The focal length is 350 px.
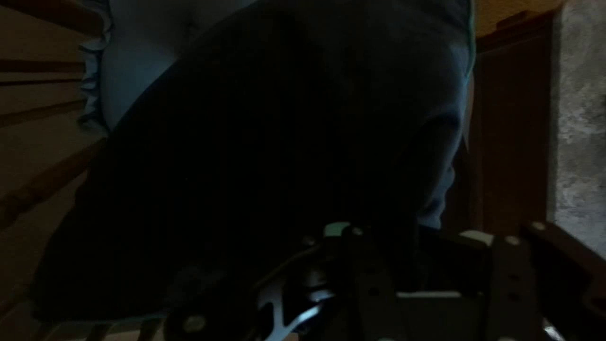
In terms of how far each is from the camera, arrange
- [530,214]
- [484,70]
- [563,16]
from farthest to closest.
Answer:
[484,70], [530,214], [563,16]

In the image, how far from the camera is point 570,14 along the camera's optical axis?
0.508m

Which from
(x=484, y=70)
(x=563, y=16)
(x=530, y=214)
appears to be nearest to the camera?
(x=563, y=16)

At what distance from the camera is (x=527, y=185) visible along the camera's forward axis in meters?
0.625

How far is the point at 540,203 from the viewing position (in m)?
0.595

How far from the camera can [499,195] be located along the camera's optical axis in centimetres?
71.7

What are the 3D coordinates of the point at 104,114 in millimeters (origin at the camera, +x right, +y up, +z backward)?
(-322, 93, -558)

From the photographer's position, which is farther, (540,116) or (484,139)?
(484,139)

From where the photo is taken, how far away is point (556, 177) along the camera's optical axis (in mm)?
554

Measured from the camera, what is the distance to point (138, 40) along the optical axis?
529mm

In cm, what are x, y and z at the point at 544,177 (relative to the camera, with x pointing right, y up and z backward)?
(39.8, -0.8, -57.8)

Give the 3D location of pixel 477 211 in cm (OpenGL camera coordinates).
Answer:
(40.8, -9.2, -82.2)

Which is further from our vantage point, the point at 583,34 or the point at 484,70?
the point at 484,70

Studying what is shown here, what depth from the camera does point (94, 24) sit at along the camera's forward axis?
519mm

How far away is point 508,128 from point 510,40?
0.158m

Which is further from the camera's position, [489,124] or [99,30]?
[489,124]

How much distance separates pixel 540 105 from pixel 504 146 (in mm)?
130

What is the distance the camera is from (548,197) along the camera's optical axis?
0.572m

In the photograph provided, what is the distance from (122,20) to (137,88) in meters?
0.099

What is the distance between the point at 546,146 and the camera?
564mm

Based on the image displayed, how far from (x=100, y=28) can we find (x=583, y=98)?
74.3 cm

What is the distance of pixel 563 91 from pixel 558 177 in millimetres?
134

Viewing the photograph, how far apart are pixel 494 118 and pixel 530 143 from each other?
4.69 inches
